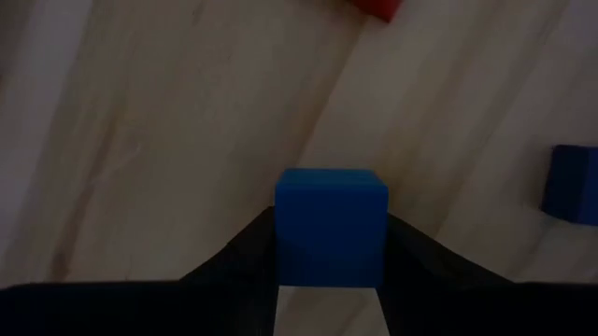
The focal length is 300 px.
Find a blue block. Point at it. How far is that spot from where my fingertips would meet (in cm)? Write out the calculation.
Where the fingertips would meet: at (329, 223), depth ≈ 11.0 cm
Blue block: at (331, 202), depth ≈ 8.1 cm
Forward = object depth - fingertip depth = 8.1 - 11.0 = -2.9 cm
Right of the fingertips ≈ -0.2 cm
Down from the fingertips ≈ -1.1 cm
Distance = √(forward² + right² + down²) = √((-2.9)² + (-0.2)² + (-1.1)²) = 3.1 cm
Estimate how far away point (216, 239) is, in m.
0.116
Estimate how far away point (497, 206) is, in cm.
10.7
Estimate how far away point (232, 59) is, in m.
0.107
